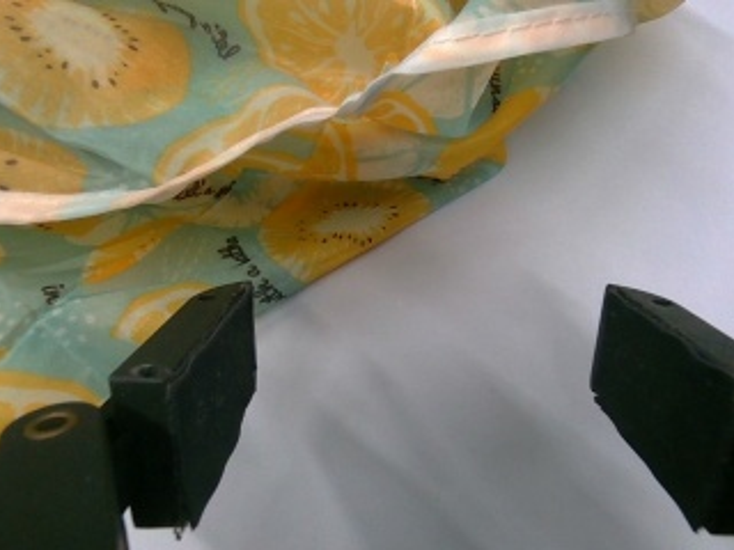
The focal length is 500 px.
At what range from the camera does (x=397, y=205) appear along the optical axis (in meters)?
0.139

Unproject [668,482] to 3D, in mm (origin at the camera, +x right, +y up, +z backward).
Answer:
(46, -31, -74)

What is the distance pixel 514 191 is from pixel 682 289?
0.175 ft

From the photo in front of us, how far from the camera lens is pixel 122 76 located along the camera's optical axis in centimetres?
9.9

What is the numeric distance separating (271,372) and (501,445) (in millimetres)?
57

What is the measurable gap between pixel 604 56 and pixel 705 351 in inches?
5.70

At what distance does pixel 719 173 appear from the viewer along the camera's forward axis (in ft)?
0.504

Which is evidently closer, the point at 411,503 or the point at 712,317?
the point at 411,503

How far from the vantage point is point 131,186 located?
0.095m

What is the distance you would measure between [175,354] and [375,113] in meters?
0.061

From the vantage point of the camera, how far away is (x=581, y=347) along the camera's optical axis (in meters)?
0.127

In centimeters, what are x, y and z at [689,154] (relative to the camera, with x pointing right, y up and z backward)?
(10.3, 3.9, -15.7)

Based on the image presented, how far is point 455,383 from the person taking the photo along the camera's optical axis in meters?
0.122

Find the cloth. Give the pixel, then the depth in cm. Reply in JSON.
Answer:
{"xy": [122, 150], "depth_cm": 9.4}

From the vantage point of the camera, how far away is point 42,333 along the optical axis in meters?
0.104

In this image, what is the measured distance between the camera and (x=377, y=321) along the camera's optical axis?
0.422ft

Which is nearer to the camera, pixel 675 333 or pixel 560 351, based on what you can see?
pixel 675 333

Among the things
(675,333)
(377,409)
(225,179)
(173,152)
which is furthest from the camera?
(225,179)
